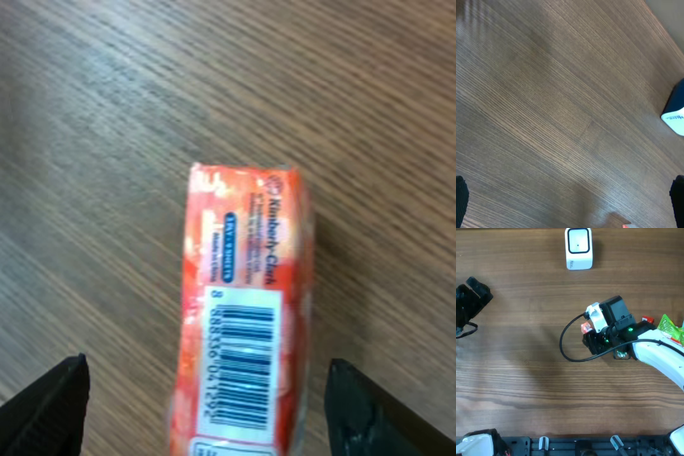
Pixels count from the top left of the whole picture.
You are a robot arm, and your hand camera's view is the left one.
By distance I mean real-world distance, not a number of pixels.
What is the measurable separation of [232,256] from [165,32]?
10.3cm

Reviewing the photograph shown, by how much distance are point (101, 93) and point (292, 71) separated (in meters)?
0.07

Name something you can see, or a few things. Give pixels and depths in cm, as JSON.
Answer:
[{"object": "orange packet", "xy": [241, 304], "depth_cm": 8.4}]

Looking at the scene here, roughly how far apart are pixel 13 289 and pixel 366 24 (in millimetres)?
158

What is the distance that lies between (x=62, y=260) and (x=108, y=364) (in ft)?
0.14

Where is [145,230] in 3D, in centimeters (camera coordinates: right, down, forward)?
(-3.0, 0.1, 14.6)

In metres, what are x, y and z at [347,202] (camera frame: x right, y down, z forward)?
(0.039, -0.008, 0.136)

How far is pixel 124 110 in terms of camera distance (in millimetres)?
150

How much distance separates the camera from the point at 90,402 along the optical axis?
14.6 centimetres

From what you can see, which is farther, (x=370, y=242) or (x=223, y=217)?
(x=370, y=242)

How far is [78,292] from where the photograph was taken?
14.9 centimetres

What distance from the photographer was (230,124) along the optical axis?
14.3 centimetres

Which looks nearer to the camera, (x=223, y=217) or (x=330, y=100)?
(x=223, y=217)

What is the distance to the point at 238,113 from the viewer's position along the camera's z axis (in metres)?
0.14

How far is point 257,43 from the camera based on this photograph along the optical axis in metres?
0.14

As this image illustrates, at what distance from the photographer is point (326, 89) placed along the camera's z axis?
0.14 m

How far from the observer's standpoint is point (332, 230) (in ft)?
0.45
